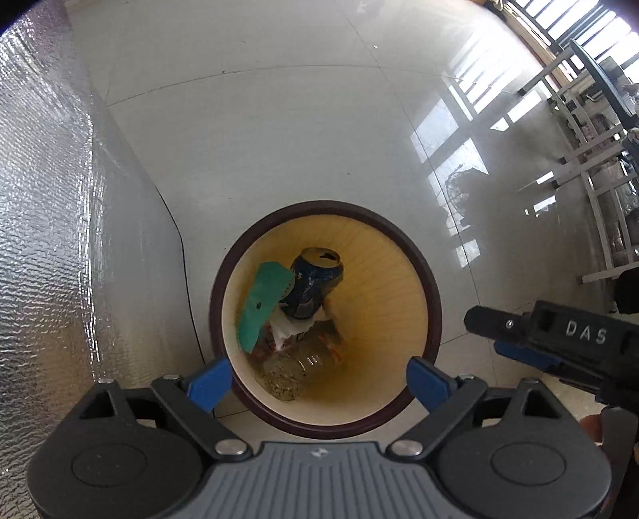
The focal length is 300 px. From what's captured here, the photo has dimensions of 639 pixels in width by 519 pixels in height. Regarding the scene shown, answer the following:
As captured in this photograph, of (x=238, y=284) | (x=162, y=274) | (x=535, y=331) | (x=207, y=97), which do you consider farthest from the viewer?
(x=207, y=97)

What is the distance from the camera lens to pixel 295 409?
0.304m

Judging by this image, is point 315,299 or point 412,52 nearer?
point 315,299

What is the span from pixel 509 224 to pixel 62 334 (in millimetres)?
902

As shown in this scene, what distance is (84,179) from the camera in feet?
0.512

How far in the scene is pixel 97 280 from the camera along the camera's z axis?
170 mm

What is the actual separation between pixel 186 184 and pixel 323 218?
36.4 cm

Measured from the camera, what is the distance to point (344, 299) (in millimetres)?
432

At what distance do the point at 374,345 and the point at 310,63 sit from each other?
0.731 metres

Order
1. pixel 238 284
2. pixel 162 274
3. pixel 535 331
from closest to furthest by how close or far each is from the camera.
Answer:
pixel 535 331 → pixel 238 284 → pixel 162 274

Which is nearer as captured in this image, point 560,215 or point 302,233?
point 302,233

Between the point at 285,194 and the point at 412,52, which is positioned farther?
the point at 412,52

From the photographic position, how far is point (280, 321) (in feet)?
1.270

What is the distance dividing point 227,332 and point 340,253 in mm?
181

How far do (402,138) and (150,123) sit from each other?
0.601 metres

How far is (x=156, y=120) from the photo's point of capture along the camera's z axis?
0.523 m

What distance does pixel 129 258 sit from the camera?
0.246 metres

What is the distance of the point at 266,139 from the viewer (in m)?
0.569

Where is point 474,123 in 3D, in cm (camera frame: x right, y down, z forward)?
(48.2, -52.6, 72.7)

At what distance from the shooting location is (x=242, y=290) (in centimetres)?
32.2

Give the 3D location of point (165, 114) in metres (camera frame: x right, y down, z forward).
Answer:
(-0.350, -0.406, 0.529)

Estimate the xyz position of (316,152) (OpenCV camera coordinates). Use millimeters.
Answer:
(-5, -297, 588)

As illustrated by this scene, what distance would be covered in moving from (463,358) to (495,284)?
0.682 ft
